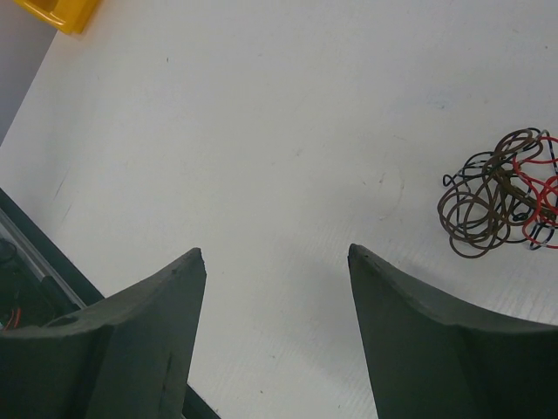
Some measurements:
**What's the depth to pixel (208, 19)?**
390mm.

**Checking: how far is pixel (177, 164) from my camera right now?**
Close to 362mm.

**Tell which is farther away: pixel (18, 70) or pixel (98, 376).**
Pixel (18, 70), it's more distant.

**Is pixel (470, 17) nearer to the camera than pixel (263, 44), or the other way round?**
That's pixel (470, 17).

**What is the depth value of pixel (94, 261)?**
Depth: 391mm.

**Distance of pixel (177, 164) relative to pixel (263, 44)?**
Roughly 153mm.

